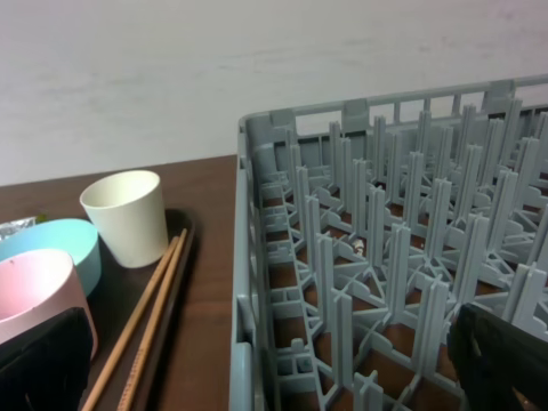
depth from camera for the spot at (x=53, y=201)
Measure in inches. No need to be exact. 21 inches.
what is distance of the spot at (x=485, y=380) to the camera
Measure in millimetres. 80 millimetres.
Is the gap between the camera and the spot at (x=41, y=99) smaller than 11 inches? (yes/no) No.
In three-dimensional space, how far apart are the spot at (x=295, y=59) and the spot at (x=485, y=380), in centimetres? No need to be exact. 52 centimetres.
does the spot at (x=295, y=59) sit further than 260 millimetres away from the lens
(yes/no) Yes.
